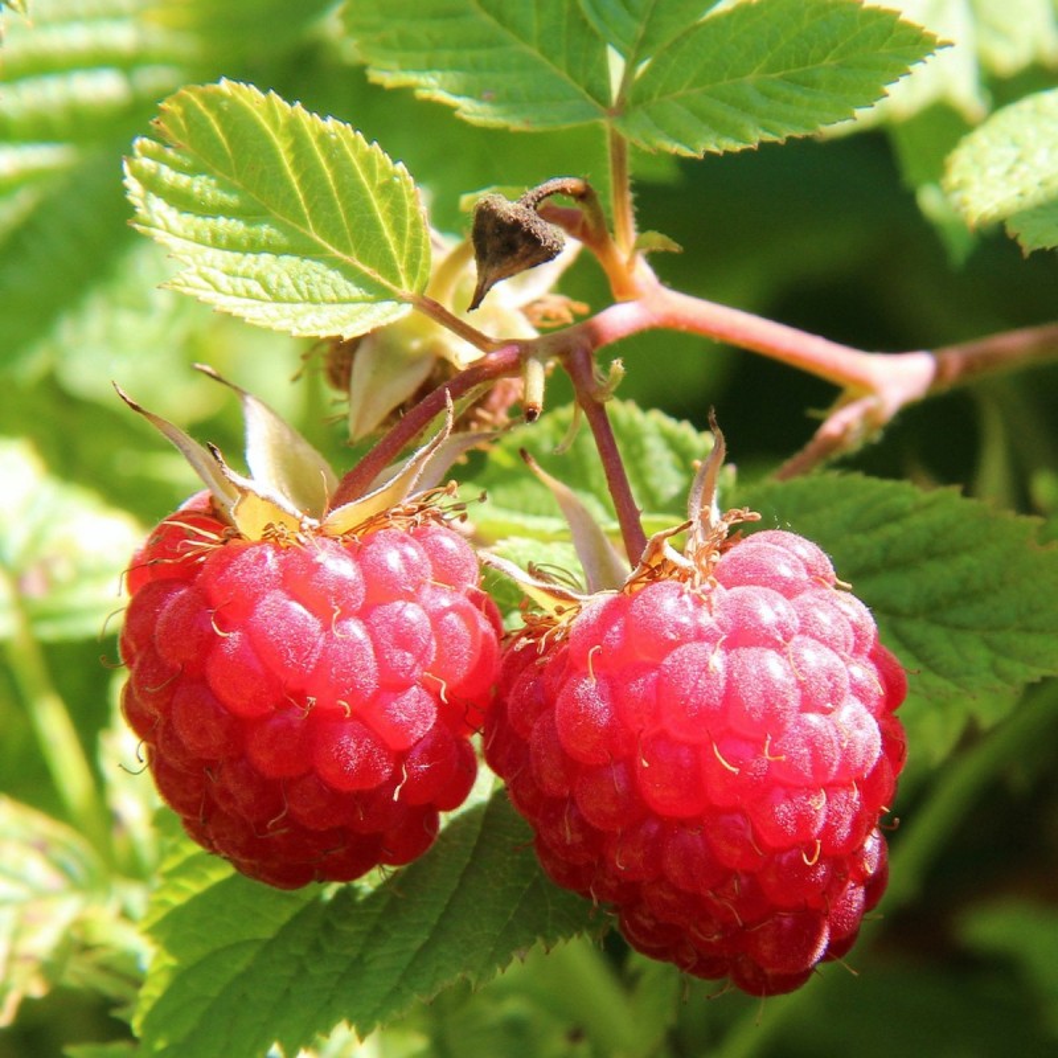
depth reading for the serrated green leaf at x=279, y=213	122 millimetres
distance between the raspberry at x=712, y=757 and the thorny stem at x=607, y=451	20 millimetres
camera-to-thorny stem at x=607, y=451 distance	122 millimetres
